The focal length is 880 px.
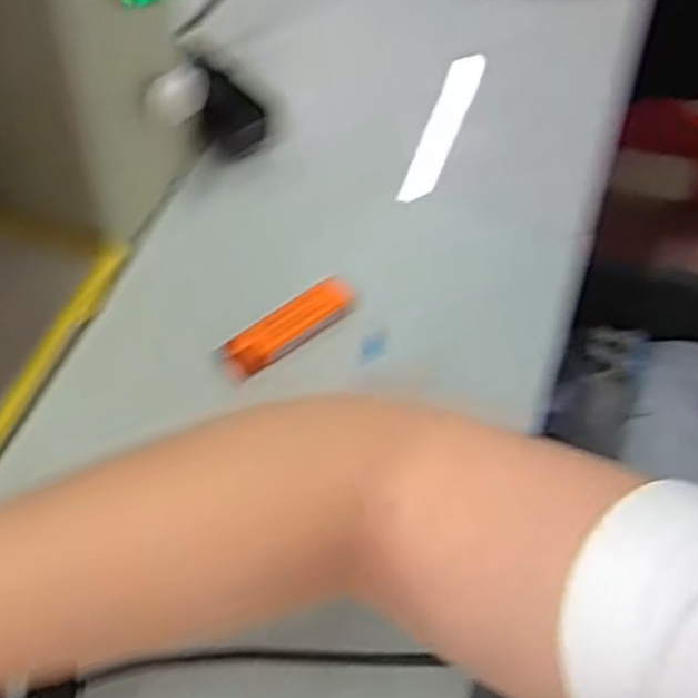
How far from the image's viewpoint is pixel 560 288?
1.709ft

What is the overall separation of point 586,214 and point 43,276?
326mm

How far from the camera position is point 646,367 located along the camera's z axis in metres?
0.927

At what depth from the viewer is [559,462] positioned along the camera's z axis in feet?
0.895

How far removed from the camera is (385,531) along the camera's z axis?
270 millimetres

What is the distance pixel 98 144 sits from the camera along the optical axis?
0.464m

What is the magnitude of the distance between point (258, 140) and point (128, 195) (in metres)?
0.108

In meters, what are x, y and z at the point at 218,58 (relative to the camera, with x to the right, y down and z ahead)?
(-0.088, -0.190, 0.594)

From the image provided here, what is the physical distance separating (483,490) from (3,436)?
10.83 inches

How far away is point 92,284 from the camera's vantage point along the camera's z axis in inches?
19.35

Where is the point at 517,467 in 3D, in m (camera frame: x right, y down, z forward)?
(0.050, 0.037, 0.269)

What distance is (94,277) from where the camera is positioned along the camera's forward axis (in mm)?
493

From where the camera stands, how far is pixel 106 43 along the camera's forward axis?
440mm

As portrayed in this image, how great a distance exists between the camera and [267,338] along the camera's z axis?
471mm

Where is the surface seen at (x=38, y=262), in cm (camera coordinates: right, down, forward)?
(-18.4, -5.0, 50.9)
